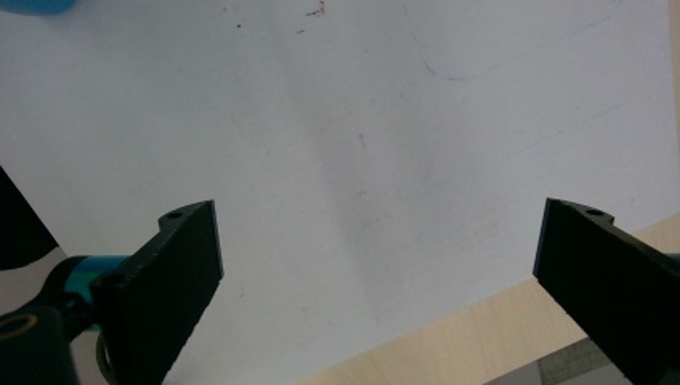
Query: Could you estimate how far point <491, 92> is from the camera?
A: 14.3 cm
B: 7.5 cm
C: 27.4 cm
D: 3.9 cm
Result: C: 27.4 cm
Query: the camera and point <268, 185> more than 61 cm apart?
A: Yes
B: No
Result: B: No
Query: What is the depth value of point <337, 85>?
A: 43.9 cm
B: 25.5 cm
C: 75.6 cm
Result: B: 25.5 cm
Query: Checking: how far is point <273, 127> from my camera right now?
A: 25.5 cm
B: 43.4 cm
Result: A: 25.5 cm
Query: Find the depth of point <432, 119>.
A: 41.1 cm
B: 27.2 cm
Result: B: 27.2 cm
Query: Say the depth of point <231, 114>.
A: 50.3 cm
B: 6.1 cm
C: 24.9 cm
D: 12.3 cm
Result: C: 24.9 cm
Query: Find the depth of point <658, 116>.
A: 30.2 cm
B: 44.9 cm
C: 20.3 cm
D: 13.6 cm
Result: A: 30.2 cm
